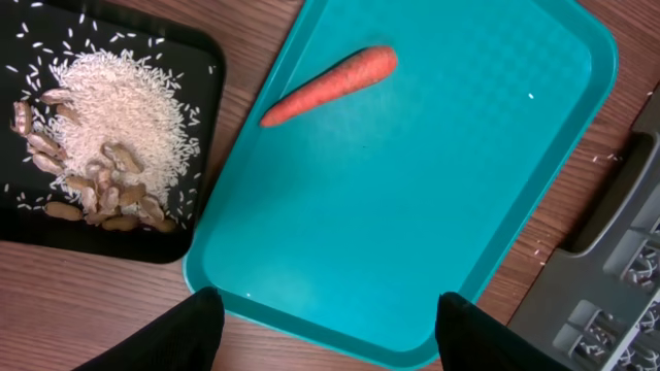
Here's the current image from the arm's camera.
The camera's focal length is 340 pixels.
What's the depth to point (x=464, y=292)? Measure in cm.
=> 37.8cm or so.
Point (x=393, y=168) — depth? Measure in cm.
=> Around 32.9cm.
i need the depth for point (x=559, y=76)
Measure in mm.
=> Roughly 335mm from the viewpoint.
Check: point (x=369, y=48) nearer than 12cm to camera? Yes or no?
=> No.
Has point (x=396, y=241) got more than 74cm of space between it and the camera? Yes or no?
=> No.
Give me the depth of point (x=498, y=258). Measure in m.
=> It's about 0.364m away.
